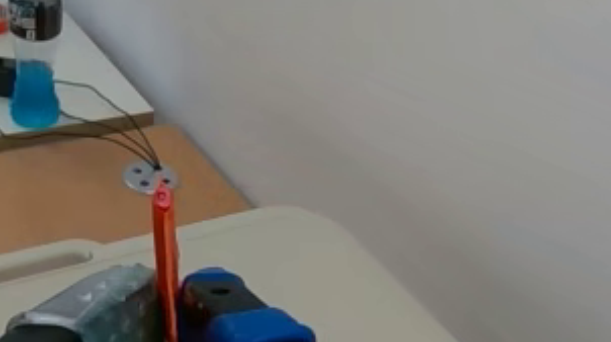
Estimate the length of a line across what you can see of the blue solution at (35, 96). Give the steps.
Actual size ≈ 9.2 cm
Edge pixels: (35, 61), (35, 128)
Apparent size = 128 - 61 = 67 px
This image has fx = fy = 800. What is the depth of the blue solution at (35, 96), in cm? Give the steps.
Distance = focal length · actual size / apparent size = 800 · 9.2 / 67 = 109.9 cm
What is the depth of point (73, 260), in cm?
62.4
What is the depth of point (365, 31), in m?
0.83
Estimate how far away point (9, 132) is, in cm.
109.3
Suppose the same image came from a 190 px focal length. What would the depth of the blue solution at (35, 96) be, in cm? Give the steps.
Distance = focal length · actual size / apparent size = 190 · 9.2 / 67 = 26.1 cm
